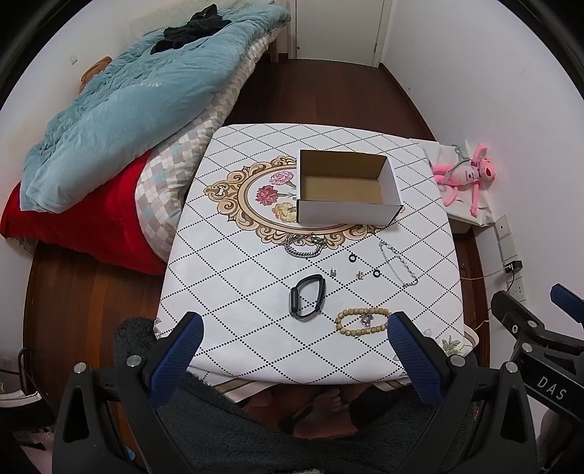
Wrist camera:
Query: In terms of depth, which comes first from the camera: the spot at (453, 341) or the spot at (372, 432)?
Options: the spot at (372, 432) | the spot at (453, 341)
Result: the spot at (372, 432)
Query: I want to know how far the spot at (346, 422) is from the camera.
Options: 41 cm | 90 cm
Result: 41 cm
Query: Give the depth of the spot at (305, 356) relative to the camera.
Options: 8 cm | 31 cm | 16 cm | 61 cm
Result: 31 cm
Query: Estimate the distance that separates the spot at (346, 422) and the spot at (228, 385).
Options: 32 cm | 54 cm
Result: 32 cm
Query: What depth does the camera see the spot at (257, 102) at?
Options: 200 cm | 318 cm | 79 cm | 126 cm
Result: 126 cm
Query: Camera distance of the spot at (400, 404)?
Options: 15 cm | 29 cm | 58 cm | 116 cm
Result: 29 cm
Query: Distance between the spot at (453, 341) and the spot at (257, 102) please
Options: 228 cm | 159 cm | 111 cm
Result: 159 cm
